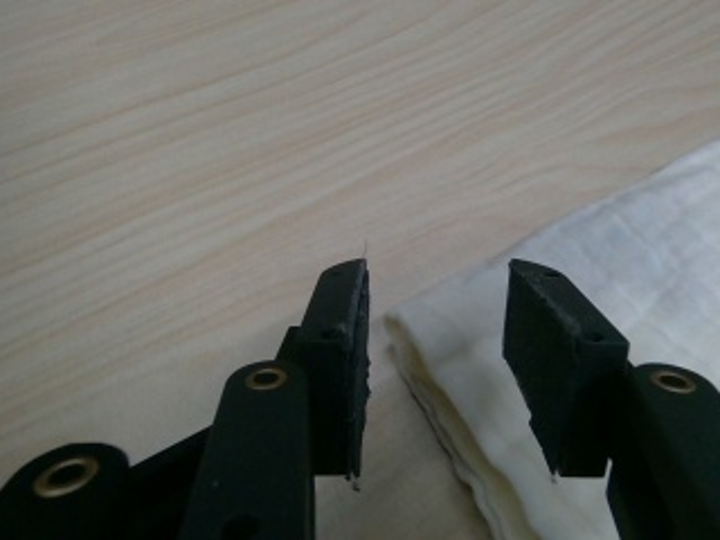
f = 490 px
Operator: How far from the camera would you say the cloth seen at [709, 257] is in centimetres?
Robot: 14.1
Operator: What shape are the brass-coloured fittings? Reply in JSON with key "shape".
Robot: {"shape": "round ring"}
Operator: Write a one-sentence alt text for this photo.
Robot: Two black gripper fingers reach over a pale wood-grain surface with a folded whitish cloth on the right.
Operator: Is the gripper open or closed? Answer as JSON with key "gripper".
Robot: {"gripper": "open"}
Operator: Would pixel [667, 480] be farther from the viewpoint than pixel [469, 230]? Reply YES or NO.
Robot: NO
